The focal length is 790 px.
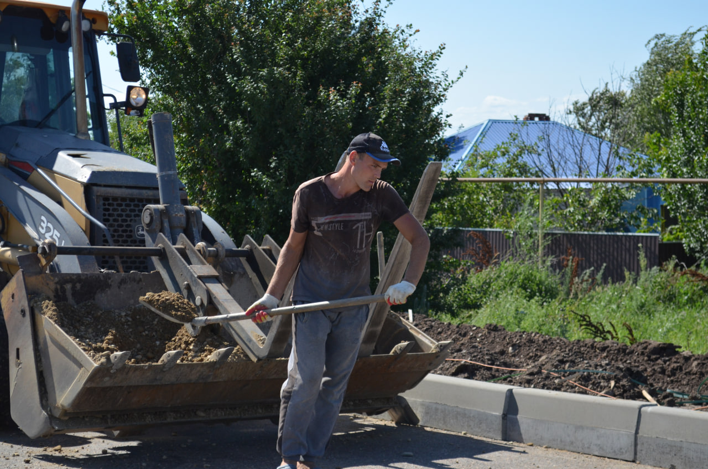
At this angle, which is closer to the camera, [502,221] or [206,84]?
[206,84]

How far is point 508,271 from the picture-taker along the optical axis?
12109mm

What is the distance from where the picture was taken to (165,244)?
5.67 meters

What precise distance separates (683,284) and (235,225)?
21.6 ft

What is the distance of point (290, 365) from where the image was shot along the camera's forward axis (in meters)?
4.51

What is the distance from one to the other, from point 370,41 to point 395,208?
6.80 meters

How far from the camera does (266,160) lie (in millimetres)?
10328

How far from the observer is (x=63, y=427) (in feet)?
15.3

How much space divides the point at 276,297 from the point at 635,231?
1187cm

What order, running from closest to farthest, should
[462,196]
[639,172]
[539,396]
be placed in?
[539,396] < [462,196] < [639,172]

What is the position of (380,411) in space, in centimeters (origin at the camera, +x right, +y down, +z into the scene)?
(21, 135, 603)

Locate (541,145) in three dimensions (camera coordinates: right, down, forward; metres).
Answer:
(6.51, -3.09, 27.31)

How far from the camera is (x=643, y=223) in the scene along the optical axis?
47.3 ft

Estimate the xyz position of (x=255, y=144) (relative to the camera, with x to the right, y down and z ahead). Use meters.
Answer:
(-1.25, -1.14, 10.02)

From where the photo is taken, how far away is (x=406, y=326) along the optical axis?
6008 mm

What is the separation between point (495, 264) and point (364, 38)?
5040 mm

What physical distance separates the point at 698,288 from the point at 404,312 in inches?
172

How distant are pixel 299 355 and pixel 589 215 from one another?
11645mm

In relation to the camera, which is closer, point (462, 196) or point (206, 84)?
point (206, 84)

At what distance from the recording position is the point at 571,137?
29.6 m

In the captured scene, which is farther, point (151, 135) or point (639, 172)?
point (639, 172)

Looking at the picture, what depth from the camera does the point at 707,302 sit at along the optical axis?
35.8ft

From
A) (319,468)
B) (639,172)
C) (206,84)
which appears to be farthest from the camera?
(639,172)
